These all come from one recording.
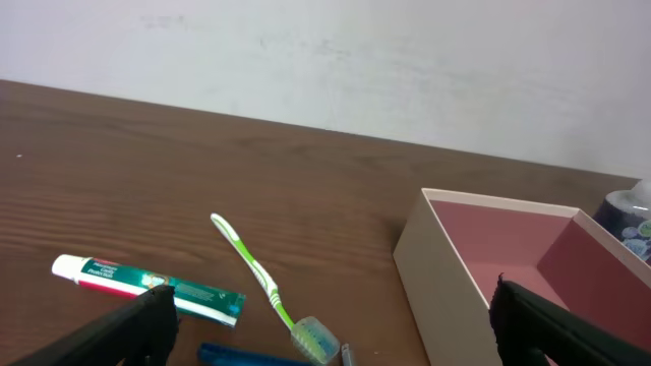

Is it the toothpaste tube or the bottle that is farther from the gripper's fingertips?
the bottle
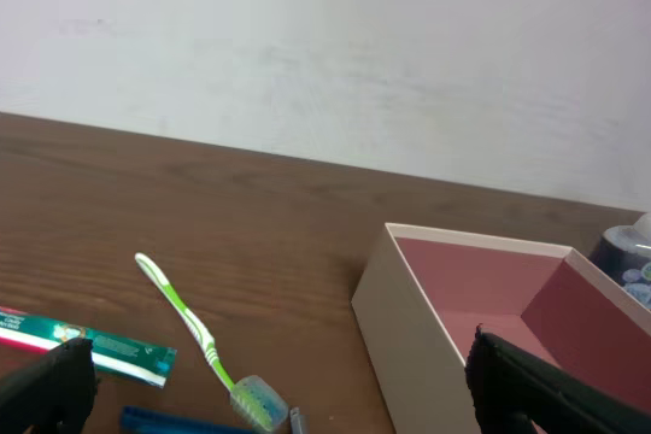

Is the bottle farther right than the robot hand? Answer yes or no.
yes
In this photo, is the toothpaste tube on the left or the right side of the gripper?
left
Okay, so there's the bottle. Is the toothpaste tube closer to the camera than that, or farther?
closer
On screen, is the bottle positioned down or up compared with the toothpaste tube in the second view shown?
up
